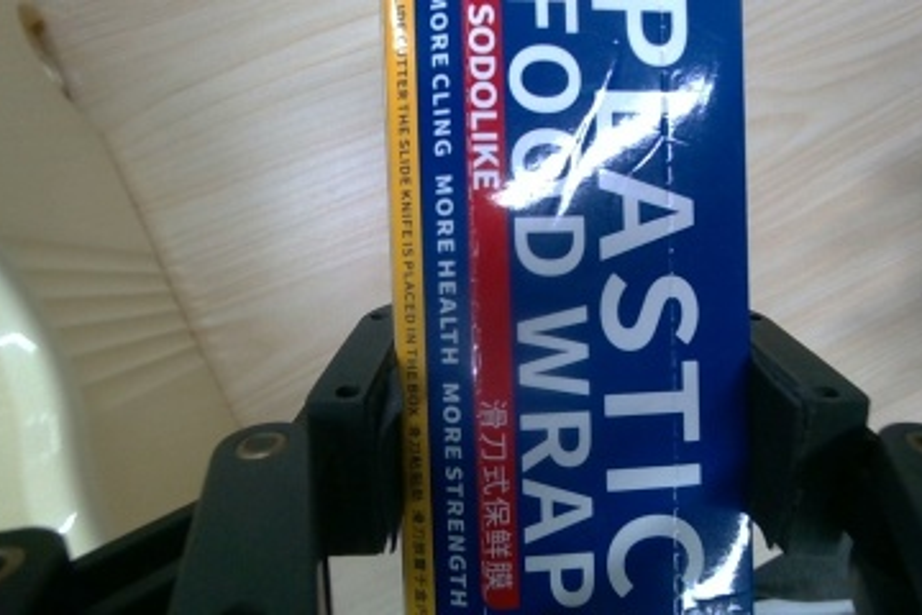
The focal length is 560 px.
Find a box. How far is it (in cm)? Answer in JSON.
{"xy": [567, 139], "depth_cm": 8.2}
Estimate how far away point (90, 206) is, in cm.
20.2
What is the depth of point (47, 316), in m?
0.136
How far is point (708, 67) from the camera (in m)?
0.083
